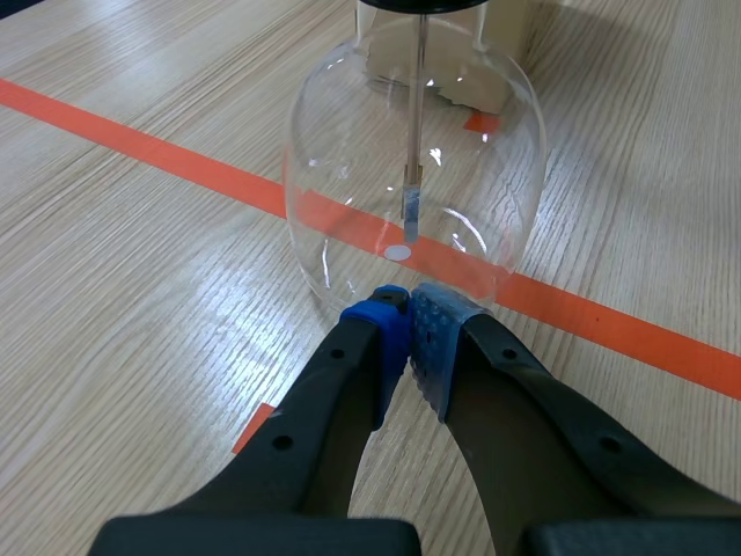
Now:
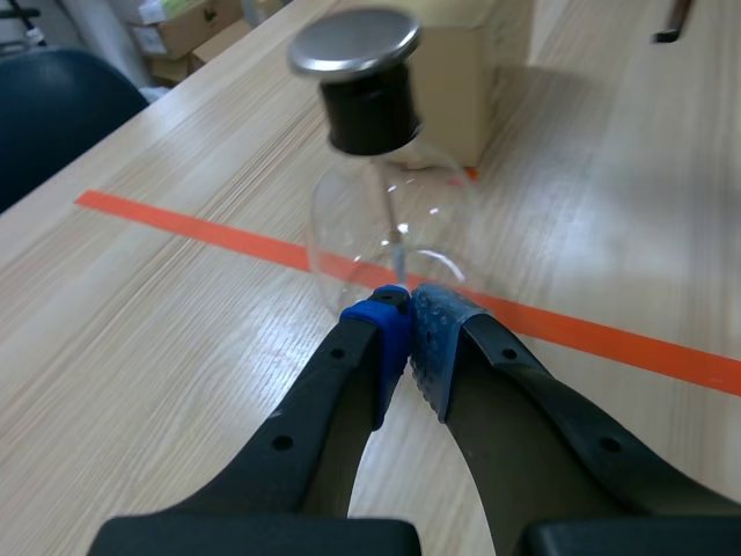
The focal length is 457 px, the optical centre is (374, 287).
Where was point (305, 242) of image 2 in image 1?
[276, 174]
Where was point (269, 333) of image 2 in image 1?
[214, 291]
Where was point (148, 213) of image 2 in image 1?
[64, 114]
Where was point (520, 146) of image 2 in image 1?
[554, 94]
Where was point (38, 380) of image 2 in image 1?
out of view
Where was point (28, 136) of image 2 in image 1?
out of view
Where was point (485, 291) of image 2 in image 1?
[506, 264]
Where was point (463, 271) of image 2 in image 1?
[483, 236]
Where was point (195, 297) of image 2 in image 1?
[114, 230]
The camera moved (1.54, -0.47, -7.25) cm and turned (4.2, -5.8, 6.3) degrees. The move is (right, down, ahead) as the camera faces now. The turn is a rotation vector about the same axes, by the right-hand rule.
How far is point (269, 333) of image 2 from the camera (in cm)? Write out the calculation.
In image 1: (214, 291)
Lens distortion: small
Corrected for the turn = (214, 291) rotated by (-4.2, 5.8, -6.3) degrees = (267, 339)
Parallax in y = 339 - 333 = 6 px, too small to triangulate
Estimated depth ≈ 27.6 cm
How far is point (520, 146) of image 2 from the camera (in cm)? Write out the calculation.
In image 1: (554, 94)
Lens distortion: small
Corrected for the turn = (554, 94) rotated by (-4.2, 5.8, -6.3) degrees = (582, 104)
Parallax in x = 582 - 520 = 62 px
Pixels from centre = 582 - 374 = 208 px
Depth = (focal length × move right - pixels from centre × move ahead) / parallax = (457 × 1.54 - 208 × (-7.25)) / 62 = (703.78 - (-1508)) / 62 = 2211.78 / 62 = 35.7 cm
